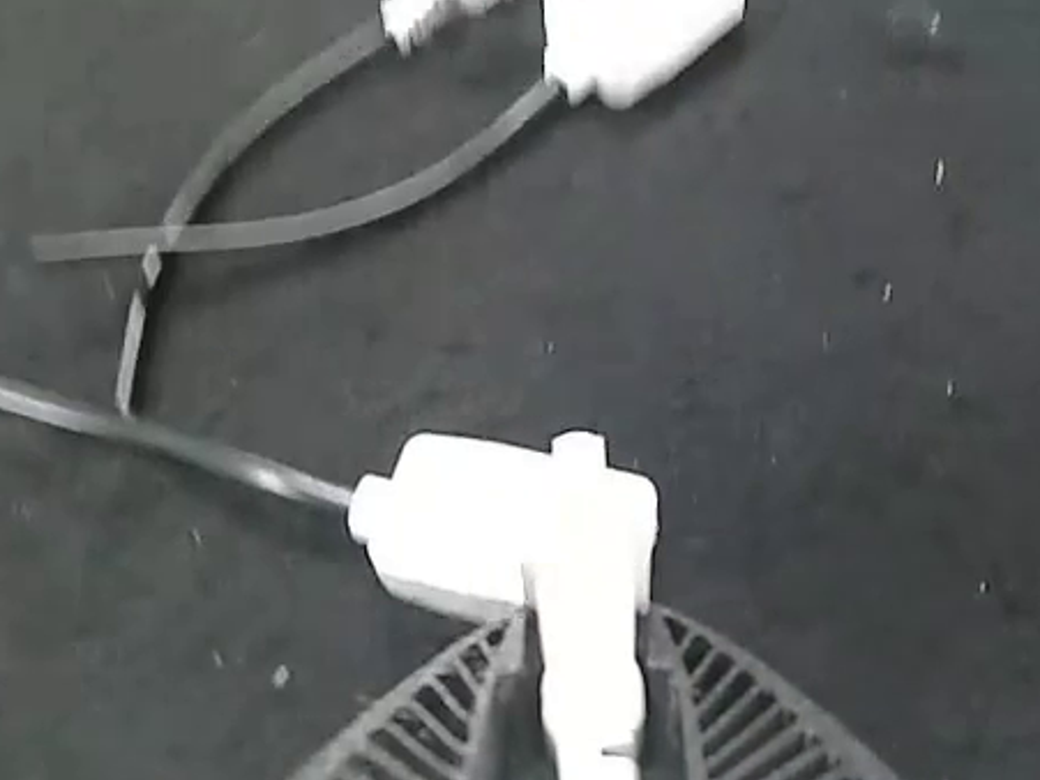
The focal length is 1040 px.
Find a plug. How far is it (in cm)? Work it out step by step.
Position in the image: (637, 5)
Endpoints: (545, 21), (741, 21)
Apparent size = 741 - 545 = 196 px
Real size ~ 5.1 cm
Depth = focal length * real size / apparent size = 1040 * 5.1 / 196 = 27.1 cm
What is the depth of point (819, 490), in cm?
21.3
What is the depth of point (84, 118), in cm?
25.8
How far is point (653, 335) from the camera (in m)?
0.230
